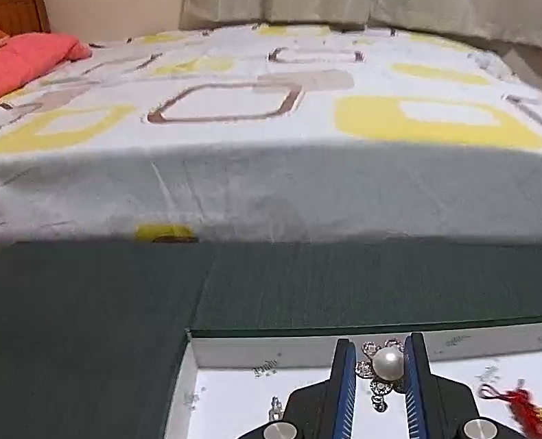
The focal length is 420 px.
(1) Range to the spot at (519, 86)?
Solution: roughly 783 millimeters
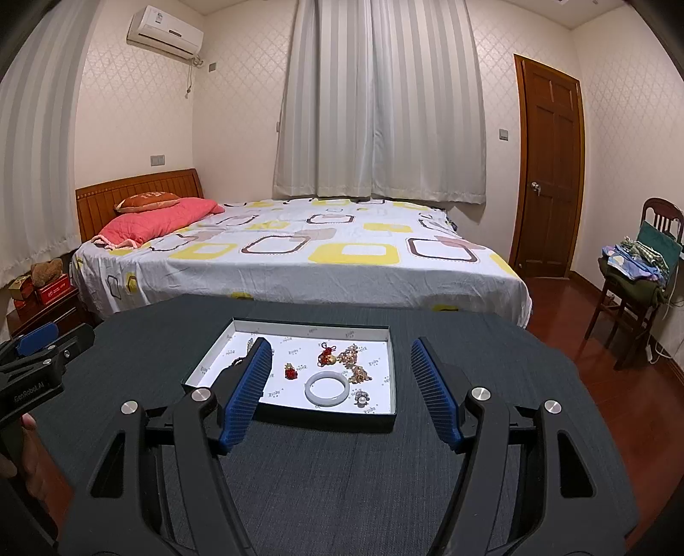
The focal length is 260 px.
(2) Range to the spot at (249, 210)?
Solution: roughly 1736 millimeters
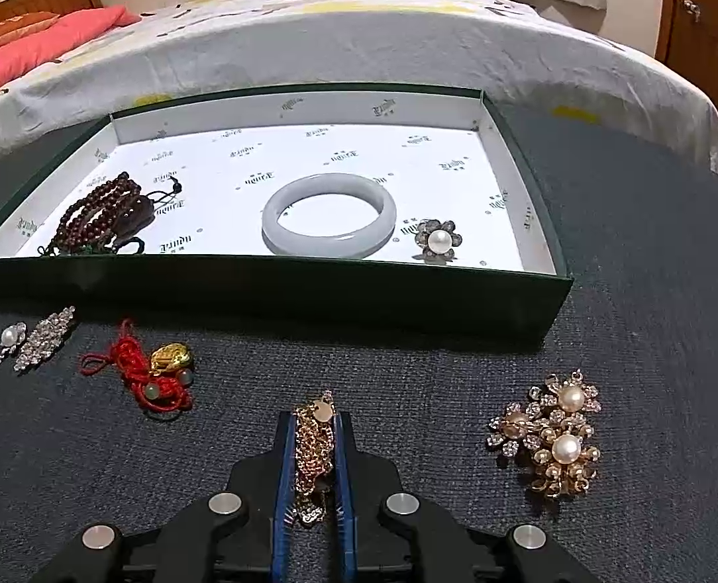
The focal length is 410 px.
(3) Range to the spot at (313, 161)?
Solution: roughly 262 millimeters
